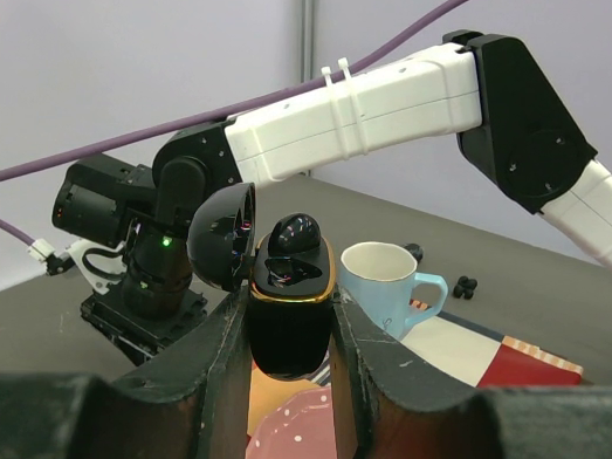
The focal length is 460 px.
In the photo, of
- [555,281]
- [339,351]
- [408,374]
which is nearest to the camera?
[408,374]

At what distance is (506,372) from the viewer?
0.507 m

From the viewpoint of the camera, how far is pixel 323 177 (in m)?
1.111

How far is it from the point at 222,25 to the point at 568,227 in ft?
2.321

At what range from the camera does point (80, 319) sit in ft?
1.906

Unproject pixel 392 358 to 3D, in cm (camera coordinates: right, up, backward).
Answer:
(1.7, -2.5, -8.8)

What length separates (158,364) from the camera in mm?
84

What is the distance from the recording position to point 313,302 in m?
0.120

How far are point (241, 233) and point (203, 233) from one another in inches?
0.45

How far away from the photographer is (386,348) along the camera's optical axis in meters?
0.093

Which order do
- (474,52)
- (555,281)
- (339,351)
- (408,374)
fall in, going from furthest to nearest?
(555,281) > (474,52) > (339,351) > (408,374)

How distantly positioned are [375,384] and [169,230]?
0.310 meters

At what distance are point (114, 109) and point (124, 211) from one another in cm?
44.0

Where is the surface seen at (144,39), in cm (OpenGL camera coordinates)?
(-26.2, 30.8, -73.3)

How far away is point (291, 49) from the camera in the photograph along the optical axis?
3.268 ft

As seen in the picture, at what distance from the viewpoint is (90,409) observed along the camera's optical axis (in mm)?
37

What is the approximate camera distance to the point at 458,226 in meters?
0.839

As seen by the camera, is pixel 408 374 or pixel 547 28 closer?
pixel 408 374

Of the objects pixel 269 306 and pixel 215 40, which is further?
pixel 215 40

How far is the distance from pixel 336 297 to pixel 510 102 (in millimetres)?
242

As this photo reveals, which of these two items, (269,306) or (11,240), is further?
(11,240)

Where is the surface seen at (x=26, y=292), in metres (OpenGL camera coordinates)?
(-0.402, -0.090, -0.634)

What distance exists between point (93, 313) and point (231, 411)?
37.6 cm
